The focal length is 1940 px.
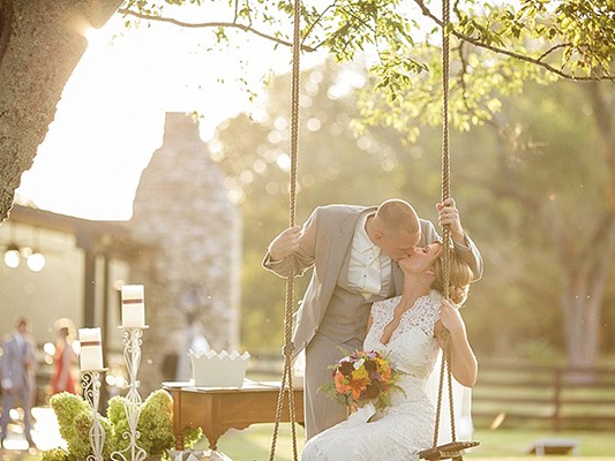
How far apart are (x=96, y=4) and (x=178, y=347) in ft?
77.0

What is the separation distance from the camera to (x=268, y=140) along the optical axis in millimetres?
47962

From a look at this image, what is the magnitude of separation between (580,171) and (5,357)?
22.8m

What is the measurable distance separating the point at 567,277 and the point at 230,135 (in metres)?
11.6

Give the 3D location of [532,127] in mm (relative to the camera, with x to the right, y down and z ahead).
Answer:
(4521, -2075, 39063)

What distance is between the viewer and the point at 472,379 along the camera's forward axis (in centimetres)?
728

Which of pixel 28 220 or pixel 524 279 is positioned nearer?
pixel 28 220

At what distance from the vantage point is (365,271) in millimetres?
8086

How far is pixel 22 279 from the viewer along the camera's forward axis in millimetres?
44844

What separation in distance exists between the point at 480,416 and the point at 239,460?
1399 centimetres

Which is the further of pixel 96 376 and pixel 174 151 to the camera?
pixel 174 151

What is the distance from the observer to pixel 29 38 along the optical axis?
6847mm

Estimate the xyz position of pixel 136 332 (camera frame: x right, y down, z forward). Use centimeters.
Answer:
(-94, 56, 1071)

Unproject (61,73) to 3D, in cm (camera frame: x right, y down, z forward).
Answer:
(-89, -57, 700)

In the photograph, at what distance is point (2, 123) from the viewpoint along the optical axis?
6805mm

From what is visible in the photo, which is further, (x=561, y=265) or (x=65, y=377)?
(x=561, y=265)

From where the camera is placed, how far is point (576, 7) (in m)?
8.59

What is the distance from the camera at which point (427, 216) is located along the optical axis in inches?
1598

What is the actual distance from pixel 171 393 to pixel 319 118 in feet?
116

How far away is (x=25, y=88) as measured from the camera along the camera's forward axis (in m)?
6.86

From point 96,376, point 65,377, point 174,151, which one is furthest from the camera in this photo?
point 174,151

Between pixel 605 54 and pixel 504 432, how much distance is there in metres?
20.7

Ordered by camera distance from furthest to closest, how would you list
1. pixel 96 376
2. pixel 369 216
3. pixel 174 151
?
pixel 174 151, pixel 96 376, pixel 369 216
